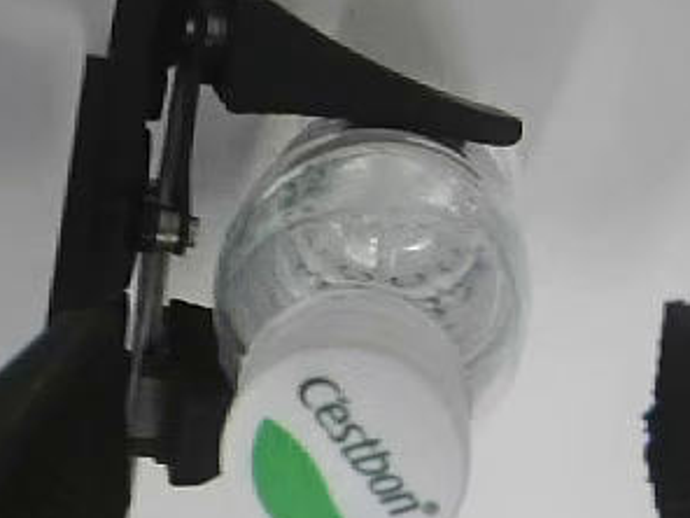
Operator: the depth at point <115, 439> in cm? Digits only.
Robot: 11.7
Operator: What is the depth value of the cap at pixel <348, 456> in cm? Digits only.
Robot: 14.6
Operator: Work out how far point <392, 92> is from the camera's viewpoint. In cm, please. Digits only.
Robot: 23.3
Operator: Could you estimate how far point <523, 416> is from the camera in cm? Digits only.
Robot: 32.3
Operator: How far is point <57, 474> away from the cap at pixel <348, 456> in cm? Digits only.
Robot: 5.2
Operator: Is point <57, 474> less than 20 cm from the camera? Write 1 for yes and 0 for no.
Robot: 1
